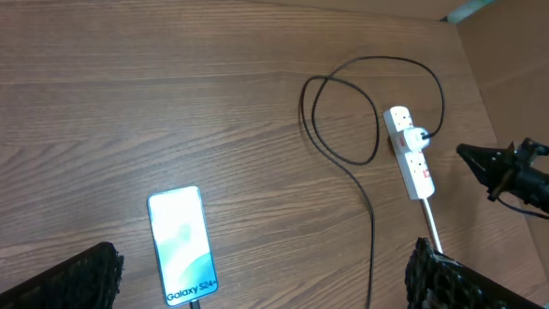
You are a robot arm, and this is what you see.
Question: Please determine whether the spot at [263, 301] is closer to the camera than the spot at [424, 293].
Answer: no

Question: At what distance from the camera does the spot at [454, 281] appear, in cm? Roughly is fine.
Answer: 8 cm

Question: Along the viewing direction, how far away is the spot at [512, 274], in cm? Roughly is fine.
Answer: 76 cm

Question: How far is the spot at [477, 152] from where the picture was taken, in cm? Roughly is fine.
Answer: 58 cm

